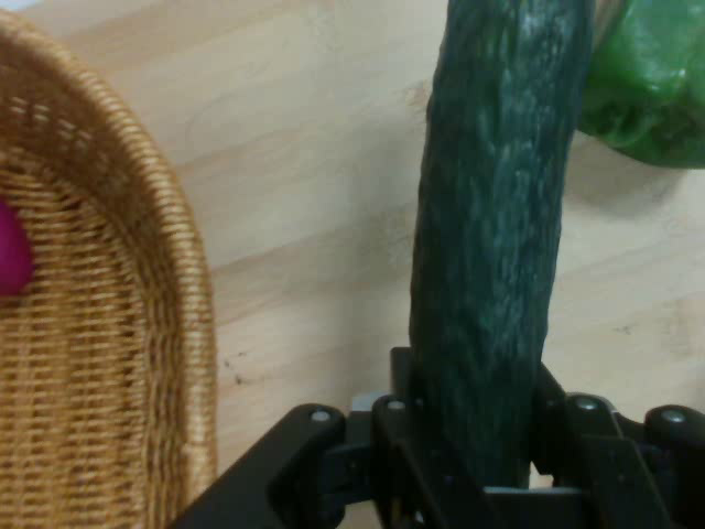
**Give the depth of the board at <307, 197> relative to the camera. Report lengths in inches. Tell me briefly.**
Measured from the camera, the board at <307, 197> is 11.2 in away.

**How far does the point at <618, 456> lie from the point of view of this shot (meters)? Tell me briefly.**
The estimated depth of the point at <618, 456> from the camera is 0.109 m.

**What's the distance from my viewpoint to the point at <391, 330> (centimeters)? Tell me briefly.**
The point at <391, 330> sits 27.9 cm from the camera.

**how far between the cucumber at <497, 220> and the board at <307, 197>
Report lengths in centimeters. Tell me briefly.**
Going straight from the cucumber at <497, 220> to the board at <307, 197> covers 15.4 cm.

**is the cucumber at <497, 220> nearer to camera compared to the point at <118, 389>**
Yes

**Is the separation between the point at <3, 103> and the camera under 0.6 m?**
Yes

